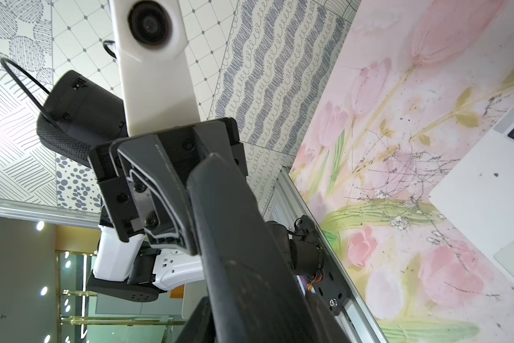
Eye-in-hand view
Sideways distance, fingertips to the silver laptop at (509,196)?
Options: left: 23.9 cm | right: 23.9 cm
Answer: right: 23.9 cm
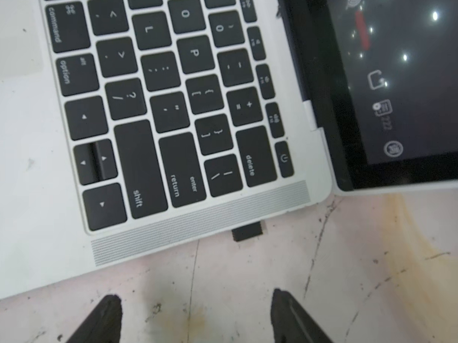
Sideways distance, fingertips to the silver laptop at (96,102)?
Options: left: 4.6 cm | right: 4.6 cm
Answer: left: 4.6 cm
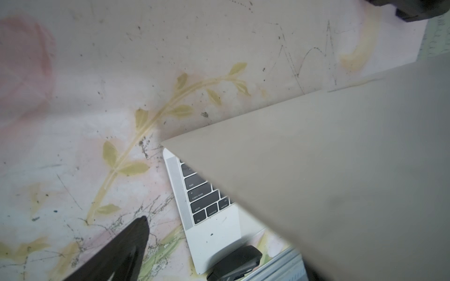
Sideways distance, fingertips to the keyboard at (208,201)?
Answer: Left: 1.9 cm
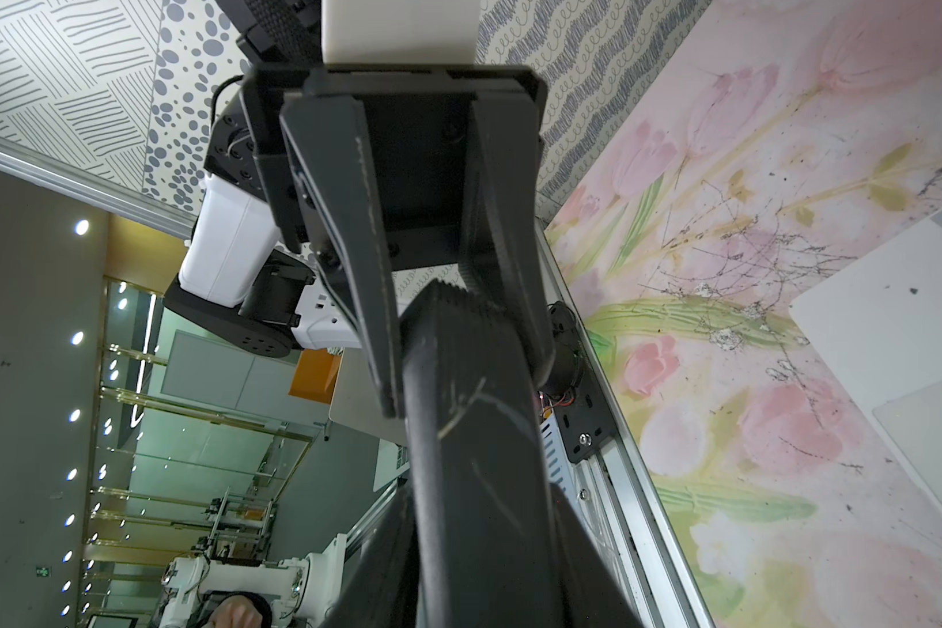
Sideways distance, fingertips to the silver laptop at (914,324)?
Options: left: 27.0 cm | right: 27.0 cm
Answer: right: 27.0 cm
